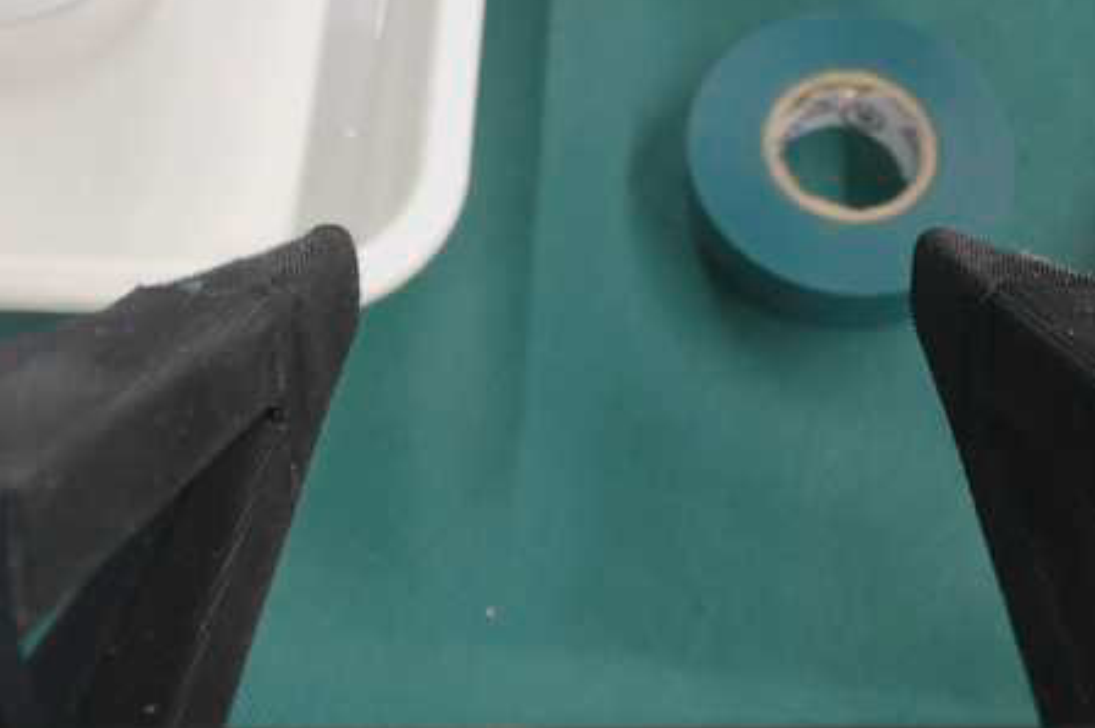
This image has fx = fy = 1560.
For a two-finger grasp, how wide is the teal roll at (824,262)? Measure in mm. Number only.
69
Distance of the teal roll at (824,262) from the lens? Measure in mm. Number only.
321
